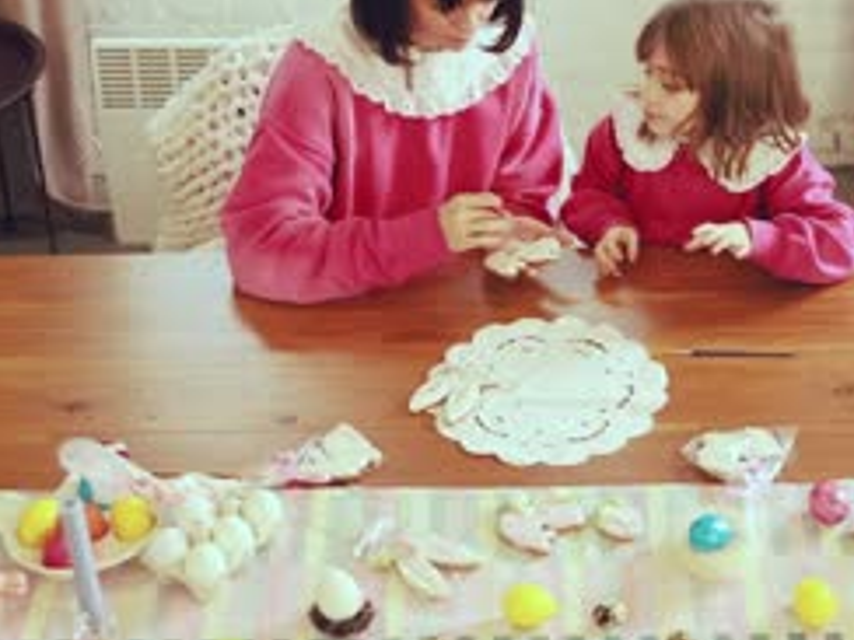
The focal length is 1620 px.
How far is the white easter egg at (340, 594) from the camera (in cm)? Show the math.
Edge pixels: (323, 573), (361, 610)
True span ≈ 4.2 cm
Span in the image = √((361 - 323)² + (610 - 573)²) = 53 px
Depth = focal length · true span / span in the image = 1620 · 4.2 / 53 = 128.4 cm
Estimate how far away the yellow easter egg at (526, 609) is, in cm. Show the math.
Edge pixels: (501, 606), (557, 606)
True span ≈ 4.5 cm
Span in the image = 557 - 501 = 56 px
Depth = focal length · true span / span in the image = 1620 · 4.5 / 56 = 130.2 cm
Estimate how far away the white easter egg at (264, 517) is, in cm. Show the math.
Edge pixels: (262, 489), (262, 545)
True span ≈ 4.8 cm
Span in the image = 545 - 489 = 56 px
Depth = focal length · true span / span in the image = 1620 · 4.8 / 56 = 138.9 cm
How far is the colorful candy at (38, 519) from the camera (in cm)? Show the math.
Edge pixels: (56, 498), (22, 544)
True span ≈ 4.8 cm
Span in the image = √((56 - 22)² + (544 - 498)²) = 57 px
Depth = focal length · true span / span in the image = 1620 · 4.8 / 57 = 136.4 cm
